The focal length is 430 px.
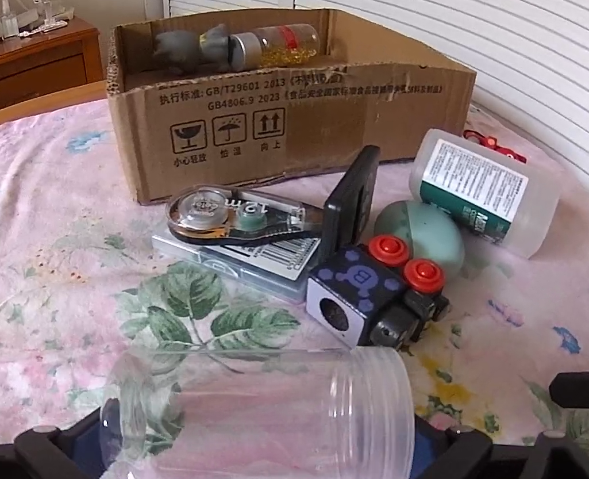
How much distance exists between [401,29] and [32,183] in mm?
586

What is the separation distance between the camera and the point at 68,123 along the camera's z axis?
34.4cm

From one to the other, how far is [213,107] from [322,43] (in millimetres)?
311

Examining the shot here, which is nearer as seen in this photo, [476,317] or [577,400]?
[577,400]

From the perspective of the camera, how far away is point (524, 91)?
49.5 centimetres

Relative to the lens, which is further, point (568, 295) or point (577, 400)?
point (568, 295)

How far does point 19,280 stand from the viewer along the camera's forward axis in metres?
0.199

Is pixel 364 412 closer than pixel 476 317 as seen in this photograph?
Yes

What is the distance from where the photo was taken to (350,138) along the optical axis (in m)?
0.280

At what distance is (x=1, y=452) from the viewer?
7.1cm

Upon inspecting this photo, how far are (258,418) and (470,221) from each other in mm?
165

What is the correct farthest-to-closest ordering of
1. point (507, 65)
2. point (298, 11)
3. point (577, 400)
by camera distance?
point (507, 65) > point (298, 11) > point (577, 400)

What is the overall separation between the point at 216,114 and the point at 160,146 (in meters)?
0.036

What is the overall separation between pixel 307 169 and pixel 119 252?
0.133 meters

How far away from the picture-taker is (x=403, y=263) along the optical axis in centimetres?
19.2

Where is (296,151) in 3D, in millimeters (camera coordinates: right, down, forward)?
(2, -57, 271)

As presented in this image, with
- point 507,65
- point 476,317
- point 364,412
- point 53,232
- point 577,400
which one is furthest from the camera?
point 507,65

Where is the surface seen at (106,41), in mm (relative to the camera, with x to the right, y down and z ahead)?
(-649, -739, 1323)

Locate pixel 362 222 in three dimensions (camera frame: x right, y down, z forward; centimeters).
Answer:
(3.8, -1.0, 23.9)

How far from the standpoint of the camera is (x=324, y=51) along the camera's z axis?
488 mm

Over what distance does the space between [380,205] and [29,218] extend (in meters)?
0.230

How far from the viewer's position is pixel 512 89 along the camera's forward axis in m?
0.508

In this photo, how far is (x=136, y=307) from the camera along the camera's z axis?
0.633ft
